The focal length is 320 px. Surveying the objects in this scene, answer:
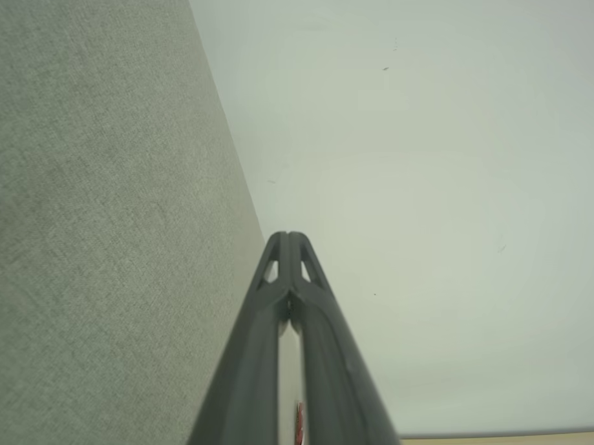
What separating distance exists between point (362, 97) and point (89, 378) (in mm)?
527

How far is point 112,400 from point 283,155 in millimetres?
479

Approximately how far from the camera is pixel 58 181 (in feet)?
0.485

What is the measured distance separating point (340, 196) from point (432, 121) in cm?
19.9

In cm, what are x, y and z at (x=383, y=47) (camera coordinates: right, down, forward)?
(13.6, -27.5, 50.4)

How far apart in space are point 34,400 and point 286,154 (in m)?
0.508

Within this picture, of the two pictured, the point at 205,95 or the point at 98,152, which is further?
the point at 205,95

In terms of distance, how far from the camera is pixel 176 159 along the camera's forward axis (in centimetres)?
26.3

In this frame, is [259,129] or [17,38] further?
[259,129]

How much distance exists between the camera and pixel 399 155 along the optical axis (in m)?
0.571

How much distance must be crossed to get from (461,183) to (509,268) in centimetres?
23.8

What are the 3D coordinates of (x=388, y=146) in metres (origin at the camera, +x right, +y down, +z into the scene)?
(0.160, -0.134, 0.565)

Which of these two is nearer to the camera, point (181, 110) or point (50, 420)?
point (50, 420)

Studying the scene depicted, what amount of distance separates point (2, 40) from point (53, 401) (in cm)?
16.7

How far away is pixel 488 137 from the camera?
549 mm

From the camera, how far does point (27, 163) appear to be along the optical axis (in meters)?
0.133

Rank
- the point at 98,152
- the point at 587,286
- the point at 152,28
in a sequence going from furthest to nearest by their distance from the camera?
the point at 587,286 > the point at 152,28 > the point at 98,152

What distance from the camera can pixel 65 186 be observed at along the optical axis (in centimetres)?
15.1

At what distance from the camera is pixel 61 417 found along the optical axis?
0.134m

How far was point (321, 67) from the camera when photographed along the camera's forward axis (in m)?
0.520

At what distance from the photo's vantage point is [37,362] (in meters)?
0.127

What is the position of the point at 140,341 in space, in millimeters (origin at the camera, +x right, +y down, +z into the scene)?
(-99, 76, 189)

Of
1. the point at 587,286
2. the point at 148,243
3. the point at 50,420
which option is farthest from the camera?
the point at 587,286
